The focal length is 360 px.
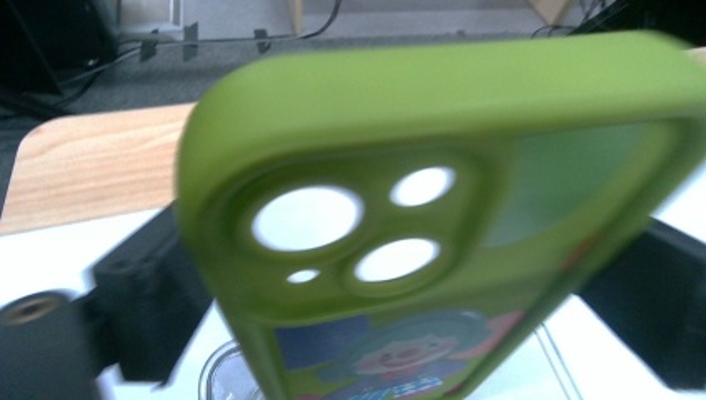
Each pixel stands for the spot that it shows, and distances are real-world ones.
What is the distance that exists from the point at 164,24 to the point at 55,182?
1.304 meters

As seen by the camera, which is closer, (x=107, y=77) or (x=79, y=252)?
(x=79, y=252)

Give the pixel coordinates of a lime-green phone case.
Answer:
(433, 117)

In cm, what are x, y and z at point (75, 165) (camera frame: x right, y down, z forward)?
(-17.0, -2.1, 21.9)

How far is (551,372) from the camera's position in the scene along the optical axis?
17.9cm

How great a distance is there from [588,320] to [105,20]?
1352 mm

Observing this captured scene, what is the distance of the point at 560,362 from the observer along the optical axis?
0.182 meters

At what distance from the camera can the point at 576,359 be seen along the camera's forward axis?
0.184 meters

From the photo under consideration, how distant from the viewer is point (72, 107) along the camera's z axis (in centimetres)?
103.6

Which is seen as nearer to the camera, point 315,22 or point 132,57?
point 132,57

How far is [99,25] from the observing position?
1.035 m

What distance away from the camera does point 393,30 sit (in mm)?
1388

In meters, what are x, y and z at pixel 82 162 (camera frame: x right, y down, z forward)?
(-0.167, -0.023, 0.221)

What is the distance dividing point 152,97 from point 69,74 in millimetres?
255

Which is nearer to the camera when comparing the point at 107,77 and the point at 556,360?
the point at 556,360

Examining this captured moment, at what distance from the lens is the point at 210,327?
0.563 ft

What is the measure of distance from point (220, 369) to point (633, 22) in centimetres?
155.3

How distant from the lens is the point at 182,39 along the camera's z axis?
1228mm
